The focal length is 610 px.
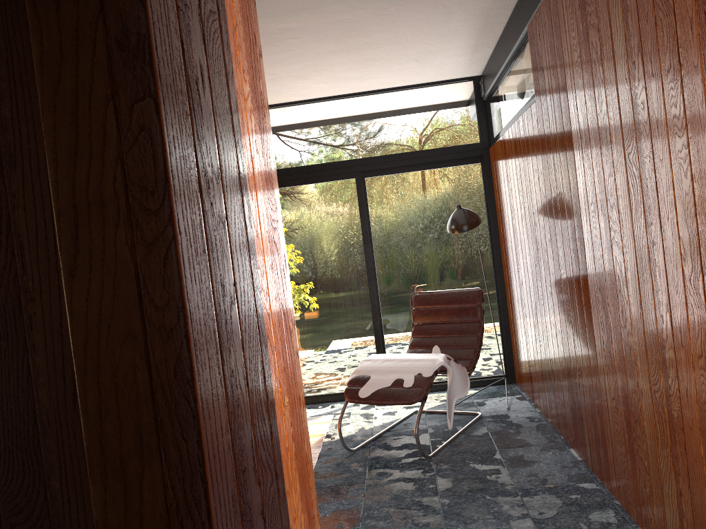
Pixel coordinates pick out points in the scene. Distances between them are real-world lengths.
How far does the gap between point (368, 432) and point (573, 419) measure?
4.71ft

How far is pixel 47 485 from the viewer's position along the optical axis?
4.58 ft

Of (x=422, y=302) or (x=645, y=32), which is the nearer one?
(x=645, y=32)

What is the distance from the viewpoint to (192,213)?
0.82 m

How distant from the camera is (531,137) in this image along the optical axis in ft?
11.6

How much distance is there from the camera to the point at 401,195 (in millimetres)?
5185

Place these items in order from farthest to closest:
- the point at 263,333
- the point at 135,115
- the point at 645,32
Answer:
the point at 645,32, the point at 263,333, the point at 135,115

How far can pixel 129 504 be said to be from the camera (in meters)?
0.76

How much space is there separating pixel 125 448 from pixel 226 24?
2.55 ft

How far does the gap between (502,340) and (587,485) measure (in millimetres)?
2246

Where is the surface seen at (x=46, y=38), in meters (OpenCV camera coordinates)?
(-0.38, -0.28, 0.75)

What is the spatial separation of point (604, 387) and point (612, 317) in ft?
1.31

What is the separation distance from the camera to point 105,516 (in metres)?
0.77

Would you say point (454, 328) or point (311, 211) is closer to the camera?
point (454, 328)

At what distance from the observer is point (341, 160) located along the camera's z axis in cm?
517

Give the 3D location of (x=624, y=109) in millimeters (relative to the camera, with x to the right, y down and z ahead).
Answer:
(955, -545, 2152)

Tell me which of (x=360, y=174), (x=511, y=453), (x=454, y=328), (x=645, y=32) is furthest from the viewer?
(x=360, y=174)

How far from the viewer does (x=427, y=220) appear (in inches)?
204

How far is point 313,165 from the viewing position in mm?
5168

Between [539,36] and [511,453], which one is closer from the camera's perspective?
[539,36]

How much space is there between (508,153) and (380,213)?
1.30 m

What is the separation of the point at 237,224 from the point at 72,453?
0.75m

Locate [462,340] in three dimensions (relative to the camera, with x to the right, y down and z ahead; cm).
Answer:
(79, 55, 442)
